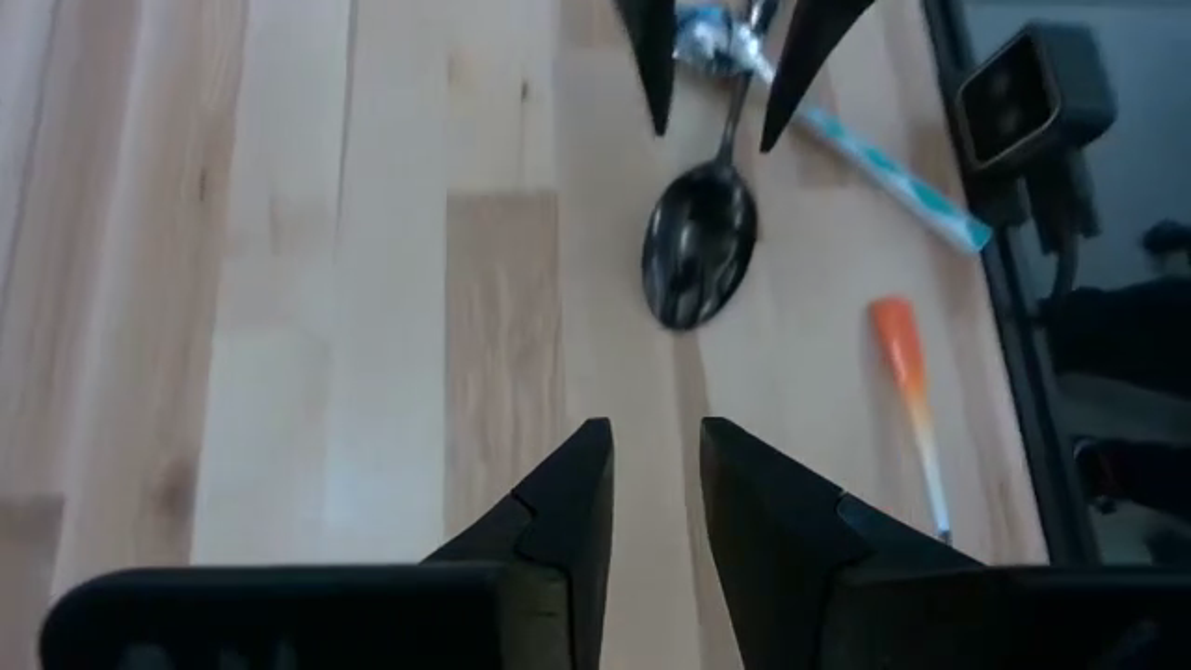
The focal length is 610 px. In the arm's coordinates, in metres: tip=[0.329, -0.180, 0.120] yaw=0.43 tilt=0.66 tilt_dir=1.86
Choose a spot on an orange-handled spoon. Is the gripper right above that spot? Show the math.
Orange-handled spoon: pixel (890, 309)
Going straight down, the gripper lands at: (593, 488)
Offset right in the picture ~ 0.123 m
Offset up in the picture ~ 0.073 m
Picture right, in the arm's axes = (cos(yaw), sin(yaw)) = (cos(0.43), sin(0.43)) = (0.909, 0.417)
Picture up, in the arm's axes = (-sin(yaw), cos(yaw)) = (-0.417, 0.909)
Move = offset right * picture right + offset up * picture up = 0.123 * (0.909, 0.417) + 0.073 * (-0.417, 0.909) = (0.081, 0.118) m
Target = tip + move = (0.329, -0.180) + (0.081, 0.118) = (0.410, -0.062) m
Distance to move = sqrt(0.081**2 + 0.118**2) = 0.143 m
Lined up (within 0.02 m)? 0.143 >= 0.02, so no
